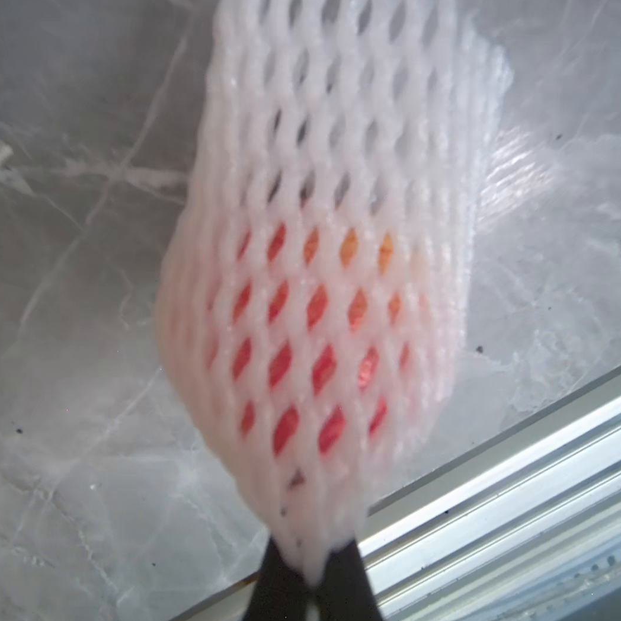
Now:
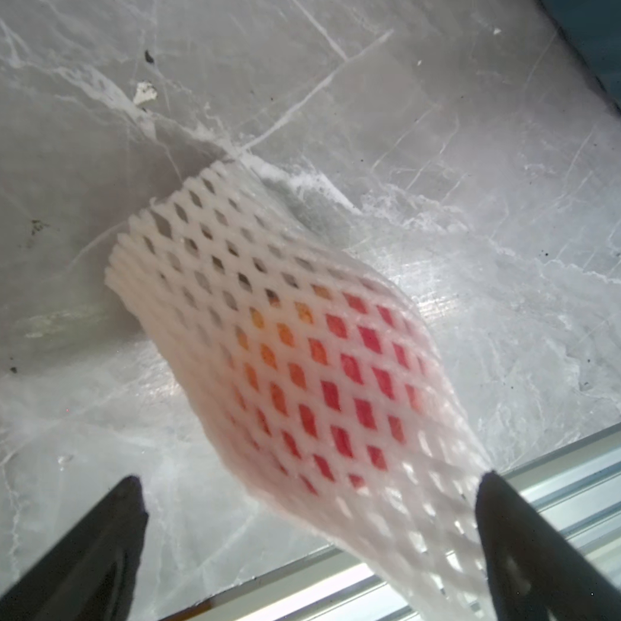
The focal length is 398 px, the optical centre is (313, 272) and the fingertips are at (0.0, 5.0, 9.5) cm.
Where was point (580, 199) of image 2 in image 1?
[596, 43]
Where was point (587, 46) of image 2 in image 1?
out of view
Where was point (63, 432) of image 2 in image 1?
[84, 467]
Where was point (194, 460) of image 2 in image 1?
[207, 462]
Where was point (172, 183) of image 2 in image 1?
[70, 230]
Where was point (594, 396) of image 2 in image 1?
out of view
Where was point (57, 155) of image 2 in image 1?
out of view
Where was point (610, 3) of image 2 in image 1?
out of view
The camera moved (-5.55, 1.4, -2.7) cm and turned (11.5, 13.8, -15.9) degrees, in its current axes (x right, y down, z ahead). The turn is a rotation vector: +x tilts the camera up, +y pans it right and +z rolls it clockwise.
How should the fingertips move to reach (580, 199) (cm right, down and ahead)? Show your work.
In image 1: (596, 43)
Lens distortion: small
Corrected for the turn = (596, 43) rotated by (-11.5, -13.8, 15.9) degrees = (489, 216)
Disparity in x = 489 - 580 = -91 px
Pixels from centre = 489 - 313 = 176 px
Depth = (focal length * move right - pixels from centre * move ahead) / disparity = (398 * (-5.55) - 176 * (-2.7)) / (-91) = (-2208.9 - (-475.2)) / (-91) = -1733.7 / (-91) = 19.1 cm
Right of the camera: about 12.9 cm
Down from the camera: about -3.2 cm
From the fingertips = (right, down, depth) - fingertips = (12.9, -3.2, 19.1) - (0.0, 5.0, 9.5) = (12.9, -8.2, 9.6) cm
Is that point where the fingertips would close? no
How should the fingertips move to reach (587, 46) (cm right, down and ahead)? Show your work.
In image 1: out of view, so can't triangulate
Estimated depth: about 15.2 cm
Right of the camera: about 10.5 cm
Down from the camera: about -8.1 cm
From the fingertips = (right, down, depth) - fingertips = (10.5, -8.1, 15.2) - (0.0, 5.0, 9.5) = (10.5, -13.1, 5.7) cm
Is that point where the fingertips would close? no
